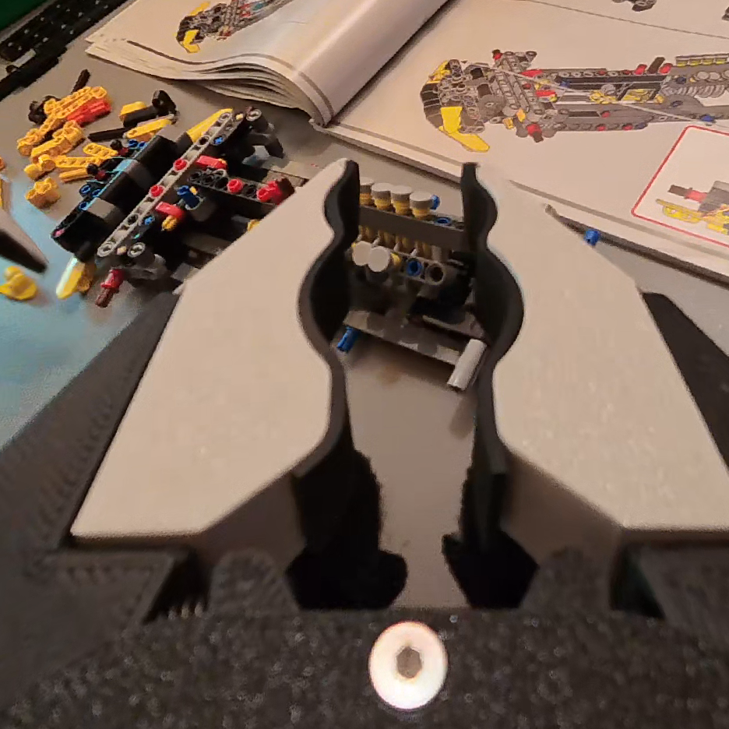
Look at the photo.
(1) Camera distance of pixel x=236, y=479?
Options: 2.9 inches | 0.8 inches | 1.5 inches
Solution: 2.9 inches
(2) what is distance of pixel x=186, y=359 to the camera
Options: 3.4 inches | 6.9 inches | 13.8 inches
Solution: 3.4 inches
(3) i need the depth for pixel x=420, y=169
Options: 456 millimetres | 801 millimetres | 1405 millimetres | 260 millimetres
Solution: 260 millimetres
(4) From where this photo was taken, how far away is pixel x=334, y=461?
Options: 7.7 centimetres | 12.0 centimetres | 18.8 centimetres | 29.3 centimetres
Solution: 7.7 centimetres
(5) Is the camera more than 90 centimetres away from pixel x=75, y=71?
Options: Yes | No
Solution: No
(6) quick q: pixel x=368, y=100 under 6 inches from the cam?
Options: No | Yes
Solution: No
